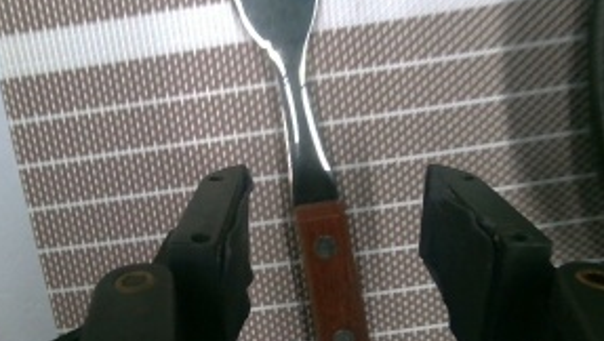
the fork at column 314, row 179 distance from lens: 0.127 meters
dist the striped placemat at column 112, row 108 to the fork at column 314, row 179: 0.059 meters
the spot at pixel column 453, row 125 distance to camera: 0.127 meters
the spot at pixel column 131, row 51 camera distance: 0.123 meters
